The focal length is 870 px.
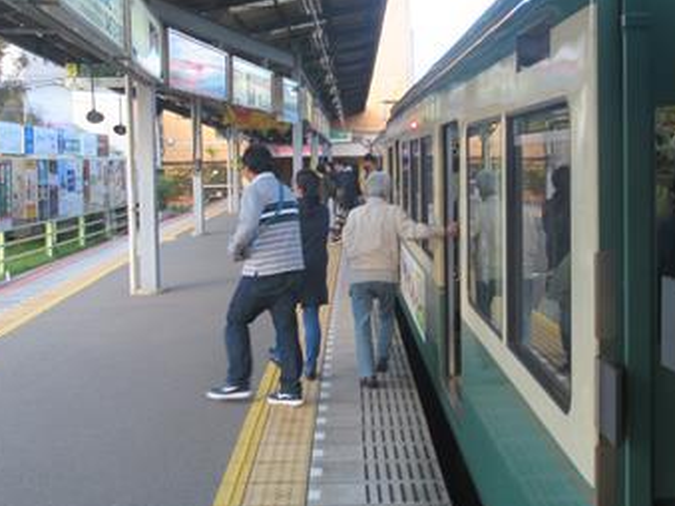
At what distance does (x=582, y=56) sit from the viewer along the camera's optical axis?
1992mm

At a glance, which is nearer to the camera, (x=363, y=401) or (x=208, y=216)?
(x=363, y=401)

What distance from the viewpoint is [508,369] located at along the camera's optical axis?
3047 millimetres

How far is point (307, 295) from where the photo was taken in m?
6.03

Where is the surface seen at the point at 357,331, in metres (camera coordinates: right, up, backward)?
(0.14, -0.55, -6.19)

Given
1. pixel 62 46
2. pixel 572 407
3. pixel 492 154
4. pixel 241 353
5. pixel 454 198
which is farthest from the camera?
pixel 62 46

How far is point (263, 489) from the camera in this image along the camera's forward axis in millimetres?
4442

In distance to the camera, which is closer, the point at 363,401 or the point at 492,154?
the point at 492,154

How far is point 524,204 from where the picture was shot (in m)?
2.82

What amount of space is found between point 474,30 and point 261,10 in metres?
11.0

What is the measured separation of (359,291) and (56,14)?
2.57 m

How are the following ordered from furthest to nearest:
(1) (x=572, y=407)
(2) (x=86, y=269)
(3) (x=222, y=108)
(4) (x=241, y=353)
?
(3) (x=222, y=108)
(2) (x=86, y=269)
(4) (x=241, y=353)
(1) (x=572, y=407)

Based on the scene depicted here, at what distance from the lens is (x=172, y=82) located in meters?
10.2

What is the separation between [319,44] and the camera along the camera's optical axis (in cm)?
1706

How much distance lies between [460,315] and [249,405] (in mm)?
2110

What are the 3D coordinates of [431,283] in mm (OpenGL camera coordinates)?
(589, -192, -5473)

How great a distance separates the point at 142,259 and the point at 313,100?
1444cm

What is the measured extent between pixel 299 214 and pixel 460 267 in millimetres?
1952

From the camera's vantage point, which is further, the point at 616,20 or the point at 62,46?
the point at 62,46

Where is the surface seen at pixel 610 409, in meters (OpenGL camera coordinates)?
(0.60, -0.34, -1.91)

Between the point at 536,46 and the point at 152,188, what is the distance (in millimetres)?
8204

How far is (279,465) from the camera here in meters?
4.75

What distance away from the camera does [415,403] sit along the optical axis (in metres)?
5.92
